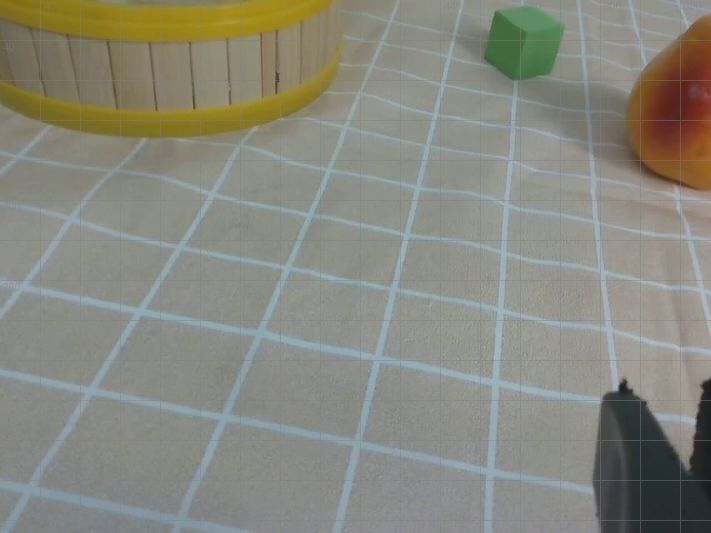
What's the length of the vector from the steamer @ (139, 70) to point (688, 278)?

Approx. 28.8 cm.

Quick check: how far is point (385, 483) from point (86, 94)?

Approx. 24.7 cm.

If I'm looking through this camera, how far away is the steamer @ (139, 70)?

Approx. 34.0 cm.

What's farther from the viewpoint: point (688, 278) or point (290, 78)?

Point (290, 78).

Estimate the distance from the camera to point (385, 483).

Approx. 22.9 cm.

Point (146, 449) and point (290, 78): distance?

Approx. 22.8 cm.

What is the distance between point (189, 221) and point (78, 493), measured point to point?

Approx. 13.6 cm.

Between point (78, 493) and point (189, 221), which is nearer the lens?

Point (78, 493).

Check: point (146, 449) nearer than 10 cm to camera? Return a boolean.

False

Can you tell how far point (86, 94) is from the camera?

Approx. 35.0 cm.

